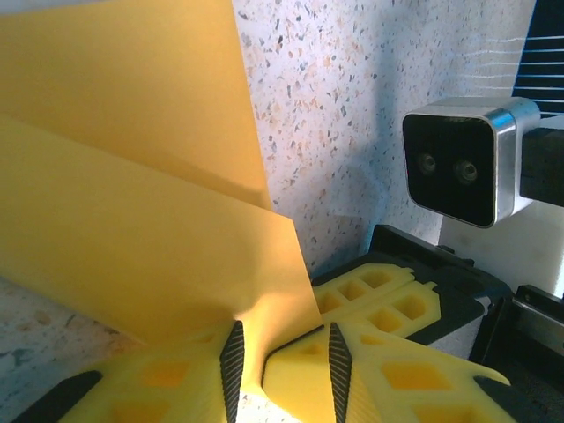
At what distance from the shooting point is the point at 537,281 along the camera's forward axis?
0.419ft

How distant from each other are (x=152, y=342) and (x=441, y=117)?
11.5cm

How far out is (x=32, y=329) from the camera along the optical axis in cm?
6.3

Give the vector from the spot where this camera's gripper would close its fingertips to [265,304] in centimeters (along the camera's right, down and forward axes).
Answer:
(-0.6, -0.7, 0.8)

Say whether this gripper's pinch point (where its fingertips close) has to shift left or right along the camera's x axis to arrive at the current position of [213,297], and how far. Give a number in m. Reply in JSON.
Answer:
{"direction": "left", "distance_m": 0.019}

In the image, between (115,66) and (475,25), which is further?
(475,25)

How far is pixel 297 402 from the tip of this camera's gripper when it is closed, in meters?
0.028

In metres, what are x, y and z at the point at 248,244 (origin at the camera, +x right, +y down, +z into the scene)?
(-0.009, 0.009, 0.092)

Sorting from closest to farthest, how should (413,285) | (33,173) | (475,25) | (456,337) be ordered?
1. (33,173)
2. (456,337)
3. (413,285)
4. (475,25)

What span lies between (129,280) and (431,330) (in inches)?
3.45

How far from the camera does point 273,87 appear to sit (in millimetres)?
99

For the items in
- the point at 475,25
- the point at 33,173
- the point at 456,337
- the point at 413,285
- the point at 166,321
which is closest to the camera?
the point at 33,173

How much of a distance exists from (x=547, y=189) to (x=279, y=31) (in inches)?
3.85

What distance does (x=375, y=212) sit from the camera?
0.605 feet

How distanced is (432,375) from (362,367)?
0.013 meters

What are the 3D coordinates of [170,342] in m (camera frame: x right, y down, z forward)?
(-0.025, 0.029, 0.076)

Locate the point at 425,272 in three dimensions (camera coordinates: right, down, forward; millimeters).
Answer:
(55, 24, 132)

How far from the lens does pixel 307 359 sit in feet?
0.336

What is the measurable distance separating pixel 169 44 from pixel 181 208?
3.5 centimetres

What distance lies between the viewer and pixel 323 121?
12.4 centimetres

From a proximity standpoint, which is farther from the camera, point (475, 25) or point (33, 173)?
point (475, 25)

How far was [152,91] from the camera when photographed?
0.070 m

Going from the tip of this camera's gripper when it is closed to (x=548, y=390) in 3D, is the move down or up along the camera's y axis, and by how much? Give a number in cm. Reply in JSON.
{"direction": "down", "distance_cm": 2.5}

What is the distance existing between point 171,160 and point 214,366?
45 millimetres

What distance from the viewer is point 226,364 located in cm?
7.2

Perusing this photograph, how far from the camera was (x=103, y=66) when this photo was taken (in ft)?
0.203
